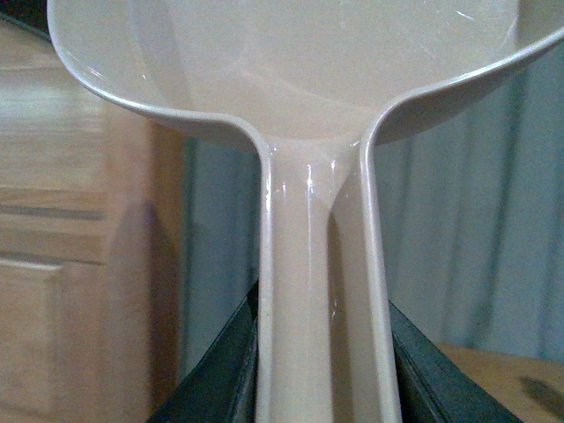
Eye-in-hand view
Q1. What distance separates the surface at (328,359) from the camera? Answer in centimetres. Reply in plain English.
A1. Looking through the camera, the surface at (328,359) is about 8.4 centimeters away.

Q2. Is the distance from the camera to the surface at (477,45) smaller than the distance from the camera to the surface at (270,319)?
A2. No

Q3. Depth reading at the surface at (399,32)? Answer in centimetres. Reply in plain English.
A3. The camera depth at the surface at (399,32) is 17.0 centimeters.

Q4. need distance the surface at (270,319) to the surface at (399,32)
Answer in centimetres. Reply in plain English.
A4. A straight line from the surface at (270,319) to the surface at (399,32) would be 15.9 centimeters long.

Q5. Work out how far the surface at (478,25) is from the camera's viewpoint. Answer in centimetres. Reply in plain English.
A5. From where the picture was taken, the surface at (478,25) is about 16.0 centimeters away.

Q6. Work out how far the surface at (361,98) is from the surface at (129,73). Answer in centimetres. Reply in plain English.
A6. The vector from the surface at (361,98) to the surface at (129,73) has a length of 11.7 centimeters.

